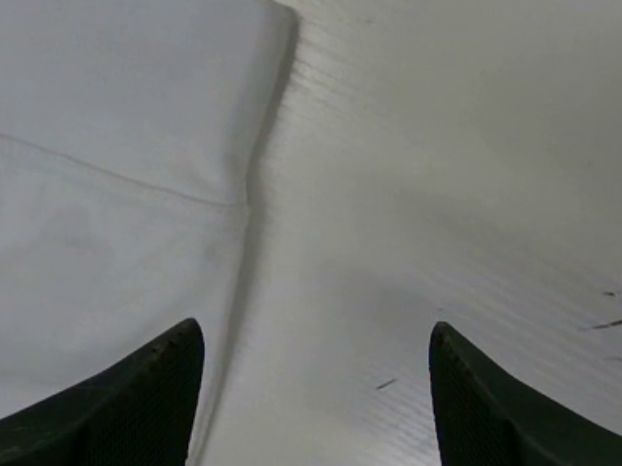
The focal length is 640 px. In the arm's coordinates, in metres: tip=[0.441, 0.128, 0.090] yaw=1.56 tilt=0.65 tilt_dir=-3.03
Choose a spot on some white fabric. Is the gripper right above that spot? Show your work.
White fabric: pixel (38, 104)
Spot straight below the gripper: (345, 259)
Gap right in the picture ≈ -0.108 m
Gap up in the picture ≈ 0.054 m
Picture right, in the arm's axes = (cos(yaw), sin(yaw)) = (cos(1.56), sin(1.56)) = (0.011, 1.000)
Picture up, in the arm's axes = (-sin(yaw), cos(yaw)) = (-1.000, 0.011)
Move = gap right × picture right + gap up × picture up = -0.108 × (0.011, 1.000) + 0.054 × (-1.000, 0.011) = (-0.055, -0.107) m
Goal = tip + move = (0.441, 0.128) + (-0.055, -0.107) = (0.386, 0.021) m
Length of the move = √((-0.055)² + (-0.107)²) = 0.120 m
Lined up (within 0.02 m)? 0.120 ≥ 0.02, so no
